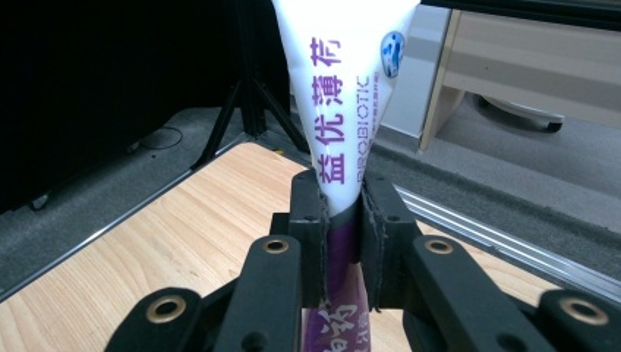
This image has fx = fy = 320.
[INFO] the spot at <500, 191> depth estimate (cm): 122.6
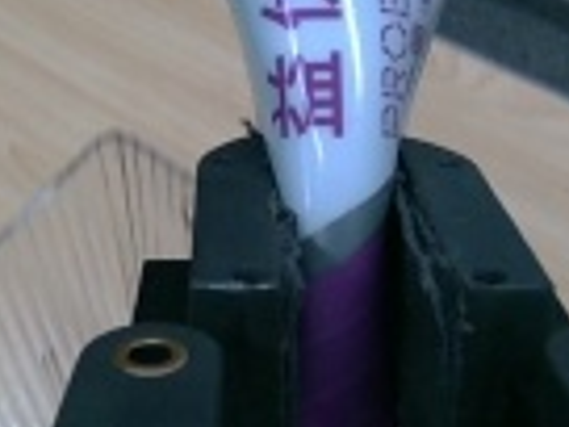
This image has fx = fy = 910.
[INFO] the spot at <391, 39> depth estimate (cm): 8.4
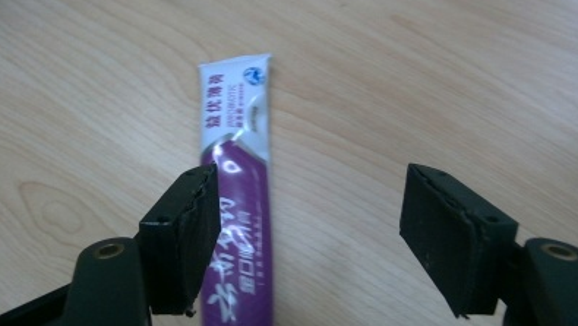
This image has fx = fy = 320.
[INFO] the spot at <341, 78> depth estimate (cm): 20.5
